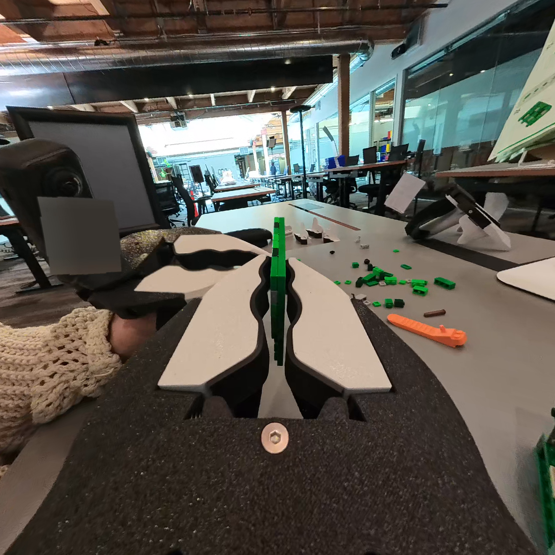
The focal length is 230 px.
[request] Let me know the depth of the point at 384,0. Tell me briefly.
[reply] Roughly 3923 mm.
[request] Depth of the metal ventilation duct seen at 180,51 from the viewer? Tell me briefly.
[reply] About 3537 mm.
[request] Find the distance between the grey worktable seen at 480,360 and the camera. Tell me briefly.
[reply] About 209 mm from the camera.
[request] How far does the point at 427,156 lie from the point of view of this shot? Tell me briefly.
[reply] Maybe 4598 mm.
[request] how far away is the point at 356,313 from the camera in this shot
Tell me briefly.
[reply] Close to 88 mm.
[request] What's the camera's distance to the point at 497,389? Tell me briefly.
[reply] Maybe 183 mm.
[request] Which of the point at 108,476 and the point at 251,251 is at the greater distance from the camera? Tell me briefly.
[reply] Farther: the point at 251,251
